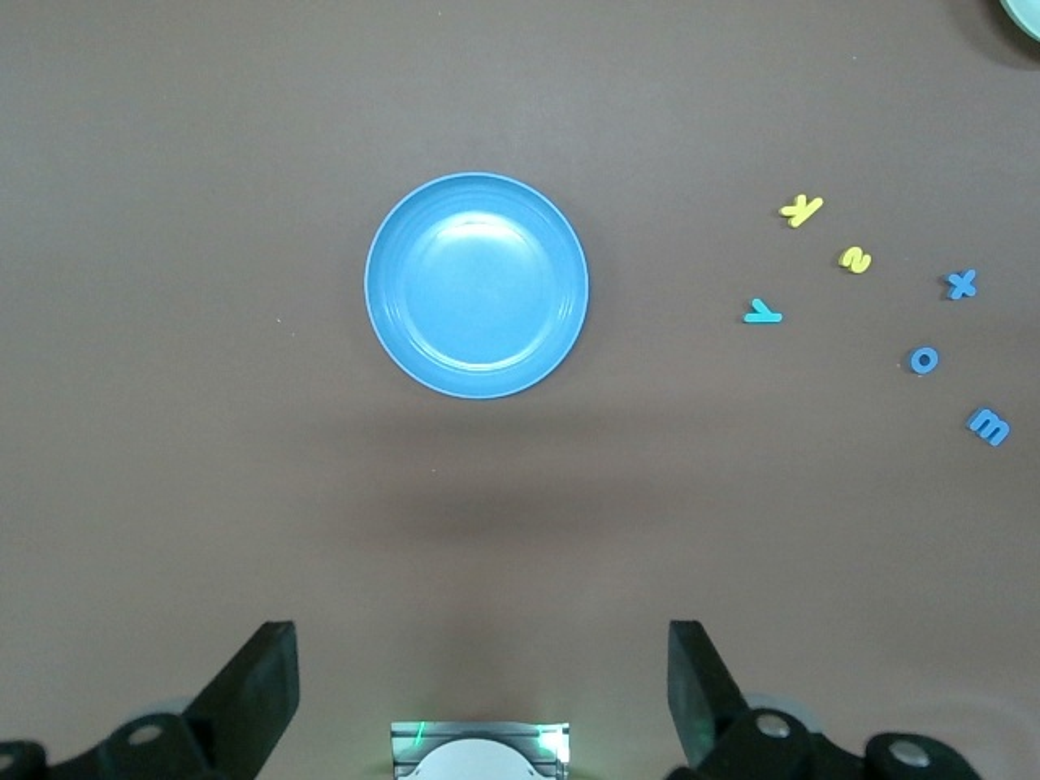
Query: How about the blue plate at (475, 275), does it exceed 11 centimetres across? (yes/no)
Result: yes
